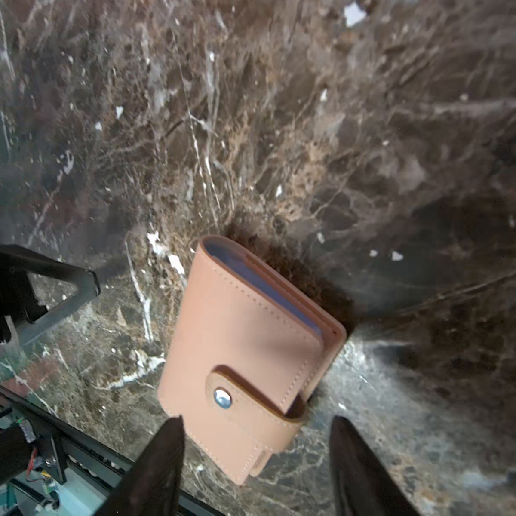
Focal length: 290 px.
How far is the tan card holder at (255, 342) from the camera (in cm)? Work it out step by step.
Actual size ≈ 7.3 cm
Edge pixels: (179, 317), (305, 415)
Size in the image = √((305 − 179)² + (415 − 317)²) = 160 px
Depth = focal length × actual size / size in the image = 290 × 7.3 / 160 = 13.2 cm
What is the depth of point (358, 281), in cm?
11.4
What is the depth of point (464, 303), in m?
0.10
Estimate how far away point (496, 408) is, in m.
0.09
